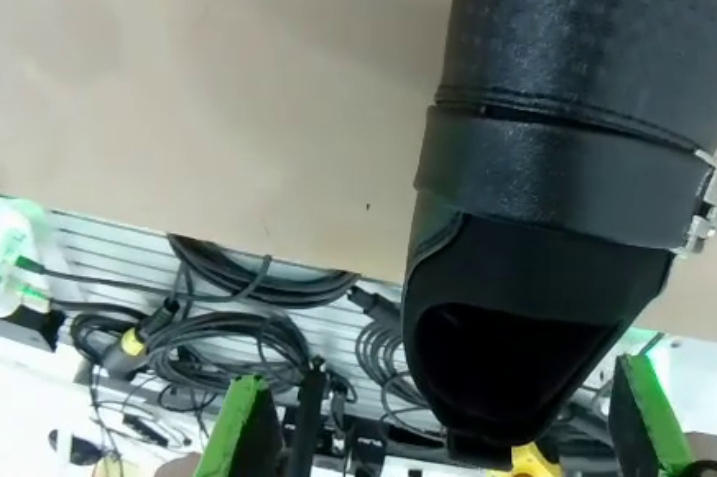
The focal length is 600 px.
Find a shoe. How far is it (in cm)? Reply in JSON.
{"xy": [605, 66], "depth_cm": 10.7}
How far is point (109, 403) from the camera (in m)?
0.759
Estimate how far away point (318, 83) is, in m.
0.206
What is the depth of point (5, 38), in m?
0.195
